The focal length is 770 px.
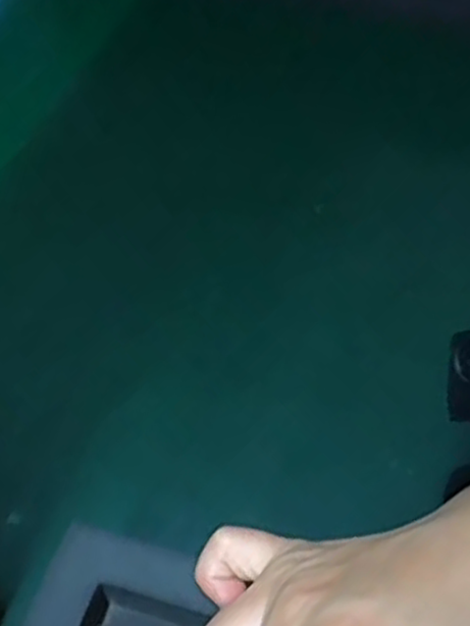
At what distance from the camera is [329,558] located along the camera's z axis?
0.238m

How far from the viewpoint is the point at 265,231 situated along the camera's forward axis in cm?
47.9

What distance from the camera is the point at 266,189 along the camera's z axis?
510mm

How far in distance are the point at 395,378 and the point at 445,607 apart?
183 millimetres

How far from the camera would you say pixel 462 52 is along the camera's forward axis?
0.573m

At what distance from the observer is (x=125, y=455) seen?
1.237 ft

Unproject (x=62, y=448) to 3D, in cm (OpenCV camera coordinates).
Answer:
(-8.6, 6.8, 38.0)

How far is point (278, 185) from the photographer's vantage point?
1.669 feet

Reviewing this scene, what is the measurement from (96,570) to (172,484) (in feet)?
0.327

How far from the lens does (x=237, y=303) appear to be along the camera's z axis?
43.9 centimetres

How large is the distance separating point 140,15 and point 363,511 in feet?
1.527

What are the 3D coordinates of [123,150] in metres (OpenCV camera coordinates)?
(-0.080, -0.115, 0.565)

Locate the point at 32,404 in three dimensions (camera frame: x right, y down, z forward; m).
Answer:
(-0.104, 0.047, 0.392)

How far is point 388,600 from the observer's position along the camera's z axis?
0.210m

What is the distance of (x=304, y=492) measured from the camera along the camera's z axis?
0.358m

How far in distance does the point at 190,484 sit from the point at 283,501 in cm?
4.6
